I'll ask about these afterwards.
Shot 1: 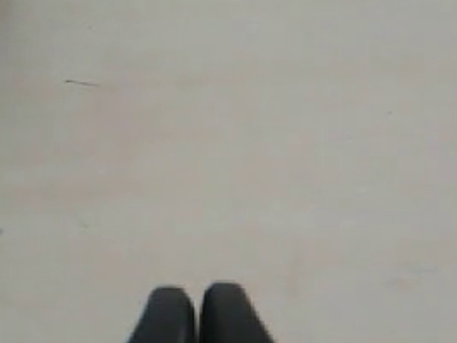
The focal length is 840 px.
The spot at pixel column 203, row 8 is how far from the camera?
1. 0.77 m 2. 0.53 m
2
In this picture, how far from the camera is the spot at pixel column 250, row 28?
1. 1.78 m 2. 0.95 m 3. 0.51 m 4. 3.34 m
3
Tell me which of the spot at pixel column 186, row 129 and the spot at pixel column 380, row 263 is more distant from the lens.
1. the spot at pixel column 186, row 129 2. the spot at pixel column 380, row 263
1
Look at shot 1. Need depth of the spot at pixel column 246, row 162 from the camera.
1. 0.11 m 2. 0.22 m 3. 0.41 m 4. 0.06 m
3
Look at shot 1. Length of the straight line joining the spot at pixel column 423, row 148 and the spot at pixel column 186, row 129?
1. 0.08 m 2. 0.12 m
2
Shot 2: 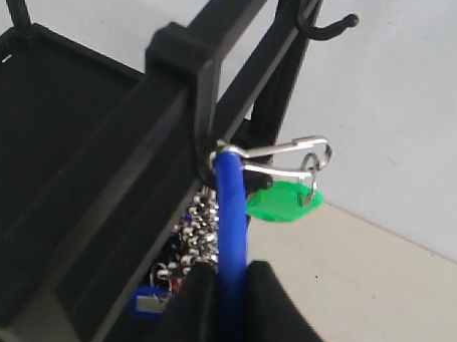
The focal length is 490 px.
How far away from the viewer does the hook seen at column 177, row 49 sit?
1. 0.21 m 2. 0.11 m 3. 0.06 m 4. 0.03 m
2
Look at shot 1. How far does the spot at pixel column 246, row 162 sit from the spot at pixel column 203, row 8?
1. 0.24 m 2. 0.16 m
2
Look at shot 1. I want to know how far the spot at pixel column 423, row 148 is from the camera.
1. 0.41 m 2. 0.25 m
1
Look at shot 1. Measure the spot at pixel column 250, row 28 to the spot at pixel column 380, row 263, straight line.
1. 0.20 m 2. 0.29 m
1
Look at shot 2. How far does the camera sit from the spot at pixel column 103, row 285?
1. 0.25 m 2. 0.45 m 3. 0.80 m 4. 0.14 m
4
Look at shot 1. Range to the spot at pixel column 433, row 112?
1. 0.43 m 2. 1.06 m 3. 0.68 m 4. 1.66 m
1
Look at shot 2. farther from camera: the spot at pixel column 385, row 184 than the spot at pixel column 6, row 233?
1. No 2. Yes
2
